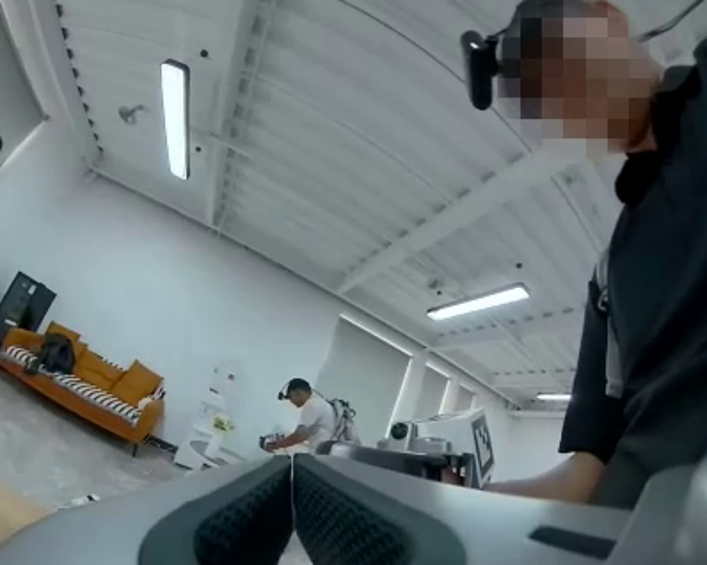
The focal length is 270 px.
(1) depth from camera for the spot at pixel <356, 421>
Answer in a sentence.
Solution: The spot at pixel <356, 421> lies at roughly 3477 mm from the camera.
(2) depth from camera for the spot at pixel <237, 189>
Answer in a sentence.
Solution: The spot at pixel <237, 189> lies at roughly 2700 mm from the camera.
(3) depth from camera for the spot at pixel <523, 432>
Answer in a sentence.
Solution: The spot at pixel <523, 432> lies at roughly 4843 mm from the camera.
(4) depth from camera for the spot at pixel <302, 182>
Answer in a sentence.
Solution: The spot at pixel <302, 182> lies at roughly 2443 mm from the camera.
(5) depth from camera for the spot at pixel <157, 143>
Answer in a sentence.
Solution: The spot at pixel <157, 143> lies at roughly 2256 mm from the camera.
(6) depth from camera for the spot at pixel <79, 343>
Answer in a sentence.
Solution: The spot at pixel <79, 343> lies at roughly 1819 mm from the camera.
